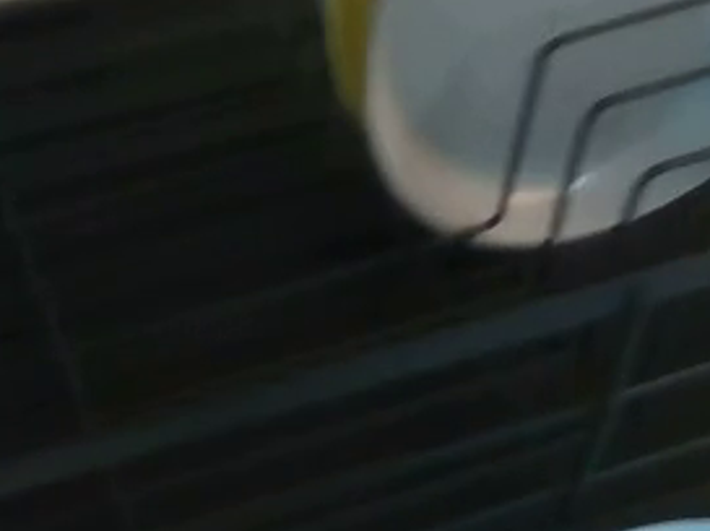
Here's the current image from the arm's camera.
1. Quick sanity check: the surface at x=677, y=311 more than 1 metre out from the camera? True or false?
False.
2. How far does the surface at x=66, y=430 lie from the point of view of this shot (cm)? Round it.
49
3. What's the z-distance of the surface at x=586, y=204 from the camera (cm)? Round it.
54
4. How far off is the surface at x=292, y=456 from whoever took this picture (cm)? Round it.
48
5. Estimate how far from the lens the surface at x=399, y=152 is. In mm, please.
489
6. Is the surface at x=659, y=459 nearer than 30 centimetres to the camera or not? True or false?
False.
